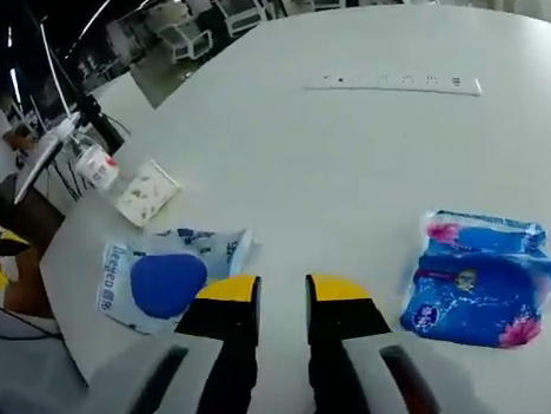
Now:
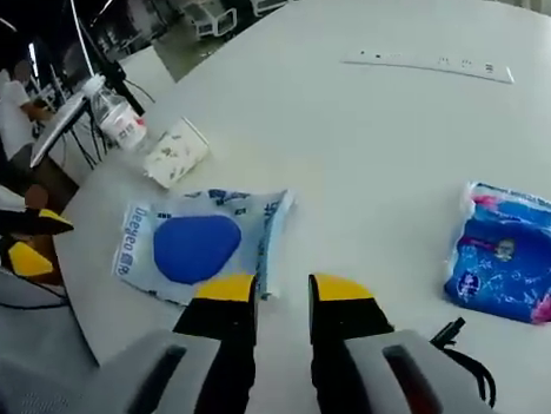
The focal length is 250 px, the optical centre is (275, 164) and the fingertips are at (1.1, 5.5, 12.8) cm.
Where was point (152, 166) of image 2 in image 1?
[125, 207]
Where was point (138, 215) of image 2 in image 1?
[116, 253]
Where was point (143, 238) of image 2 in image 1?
[121, 275]
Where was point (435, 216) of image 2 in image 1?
[392, 248]
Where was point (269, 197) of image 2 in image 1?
[230, 236]
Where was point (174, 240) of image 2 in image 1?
[149, 277]
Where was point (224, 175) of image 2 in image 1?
[190, 214]
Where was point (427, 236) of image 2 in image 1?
[384, 269]
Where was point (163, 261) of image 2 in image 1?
[140, 297]
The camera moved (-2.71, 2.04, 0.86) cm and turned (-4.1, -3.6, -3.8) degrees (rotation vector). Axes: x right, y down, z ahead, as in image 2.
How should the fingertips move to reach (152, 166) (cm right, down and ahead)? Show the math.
In image 1: (125, 207)
Lens distortion: too large to triangulate
Depth ≈ 27.8 cm
Right of the camera ≈ -15.0 cm
Down from the camera ≈ 0.3 cm
From the fingertips = (right, down, depth) − fingertips = (-15.0, 0.3, 27.8) − (1.1, 5.5, 12.8) = (-16.1, -5.2, 15.0) cm
Would the fingertips close on that exact spot? no
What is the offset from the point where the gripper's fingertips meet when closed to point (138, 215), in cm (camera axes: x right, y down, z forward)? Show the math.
In image 1: (116, 253)
Lens distortion: too large to triangulate
Depth ≈ 26.8 cm
Right of the camera ≈ -16.8 cm
Down from the camera ≈ 6.3 cm
From the fingertips = (right, down, depth) − fingertips = (-16.8, 6.3, 26.8) − (1.1, 5.5, 12.8) = (-17.9, 0.8, 14.0) cm
Would the fingertips close on that exact spot? no
